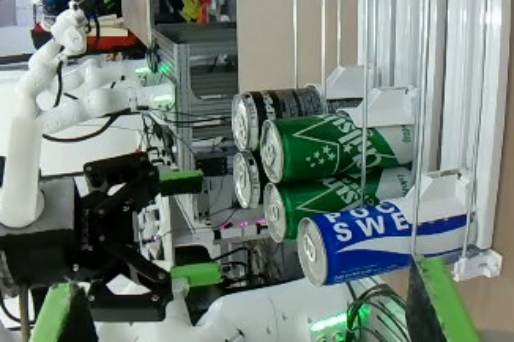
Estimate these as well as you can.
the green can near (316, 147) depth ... 18.1 in
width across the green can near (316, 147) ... 2.0 in
